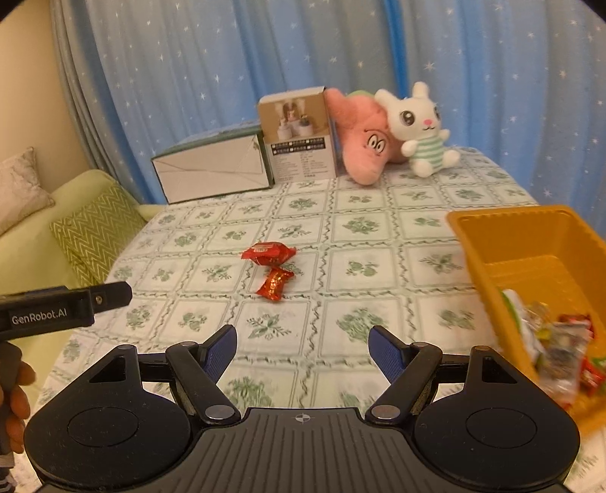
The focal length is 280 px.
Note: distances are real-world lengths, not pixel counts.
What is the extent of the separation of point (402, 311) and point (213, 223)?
0.377 meters

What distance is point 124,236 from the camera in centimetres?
108.2

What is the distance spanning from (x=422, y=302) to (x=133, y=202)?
4.537 ft

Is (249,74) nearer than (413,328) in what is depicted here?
No

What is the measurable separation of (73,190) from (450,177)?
1478 millimetres

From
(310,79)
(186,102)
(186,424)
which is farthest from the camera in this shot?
(186,102)

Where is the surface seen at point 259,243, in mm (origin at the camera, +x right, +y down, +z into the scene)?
(-55, -25, 365)

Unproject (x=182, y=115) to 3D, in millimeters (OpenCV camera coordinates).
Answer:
(-464, -571, 927)

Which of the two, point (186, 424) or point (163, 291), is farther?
point (163, 291)

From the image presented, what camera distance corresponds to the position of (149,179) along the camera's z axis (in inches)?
48.29

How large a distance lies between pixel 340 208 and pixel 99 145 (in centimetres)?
140.5

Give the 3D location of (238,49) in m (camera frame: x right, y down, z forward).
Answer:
(-0.204, -0.680, 0.705)

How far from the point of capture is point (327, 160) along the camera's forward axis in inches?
21.80

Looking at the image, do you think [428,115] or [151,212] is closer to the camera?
[428,115]

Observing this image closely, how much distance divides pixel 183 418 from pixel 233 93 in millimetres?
974

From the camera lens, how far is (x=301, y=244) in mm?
408

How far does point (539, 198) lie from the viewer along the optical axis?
0.638 meters

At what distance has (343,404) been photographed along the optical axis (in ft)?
0.730

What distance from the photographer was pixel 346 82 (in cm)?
66.2

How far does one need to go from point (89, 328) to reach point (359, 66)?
2.615ft

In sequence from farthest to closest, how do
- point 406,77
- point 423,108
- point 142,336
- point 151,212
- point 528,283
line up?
point 151,212 > point 406,77 > point 423,108 > point 142,336 > point 528,283

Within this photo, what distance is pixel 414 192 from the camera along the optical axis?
0.471 meters

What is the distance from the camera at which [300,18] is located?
58.4 cm
